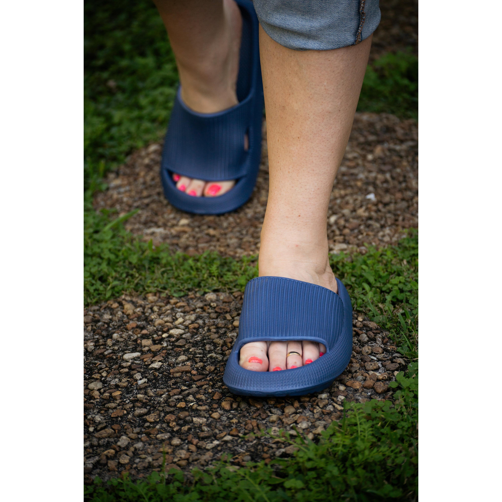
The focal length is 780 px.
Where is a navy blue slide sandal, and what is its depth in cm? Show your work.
Location: (292, 324)
Edge pixels: (233, 392), (342, 284)
Size in the image = sqrt((342 - 233)^2 + (392 - 284)^2) = 153 px
Physical size ≈ 13.5 cm
Depth = focal length * physical size / size in the image = 780 * 13.5 / 153 = 68.8 cm
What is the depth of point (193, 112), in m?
0.947
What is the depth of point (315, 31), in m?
0.631
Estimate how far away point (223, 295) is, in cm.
82.7
